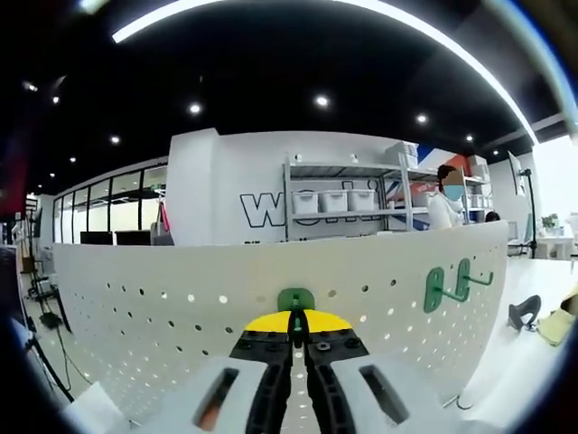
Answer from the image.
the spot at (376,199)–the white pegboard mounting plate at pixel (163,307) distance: 2.942m.
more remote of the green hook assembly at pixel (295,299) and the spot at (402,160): The spot at (402,160).
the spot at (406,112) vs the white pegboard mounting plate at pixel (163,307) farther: The spot at (406,112).
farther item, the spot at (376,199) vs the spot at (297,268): The spot at (376,199).
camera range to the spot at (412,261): 0.131m.
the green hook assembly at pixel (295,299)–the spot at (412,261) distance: 0.097m.
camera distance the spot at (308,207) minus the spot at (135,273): 1.916m.
